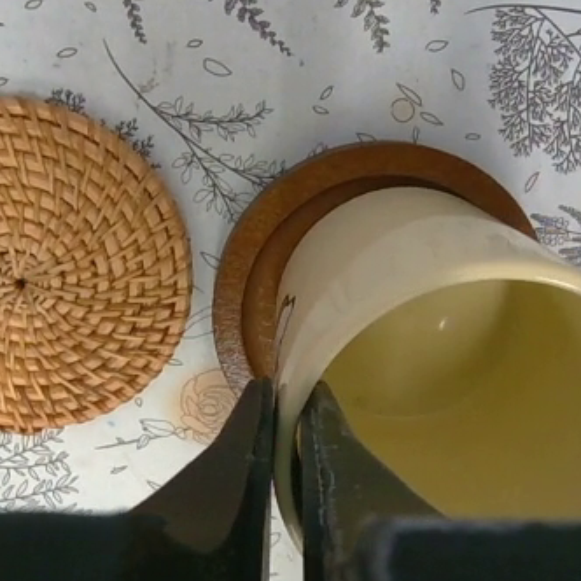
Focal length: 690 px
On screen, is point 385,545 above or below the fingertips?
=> Below.
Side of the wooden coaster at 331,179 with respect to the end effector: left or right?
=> Right.
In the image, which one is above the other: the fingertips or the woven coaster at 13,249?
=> The woven coaster at 13,249.
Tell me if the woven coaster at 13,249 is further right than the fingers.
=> No.
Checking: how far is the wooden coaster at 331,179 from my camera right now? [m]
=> 0.206 m.
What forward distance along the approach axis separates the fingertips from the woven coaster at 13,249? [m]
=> 0.066 m.
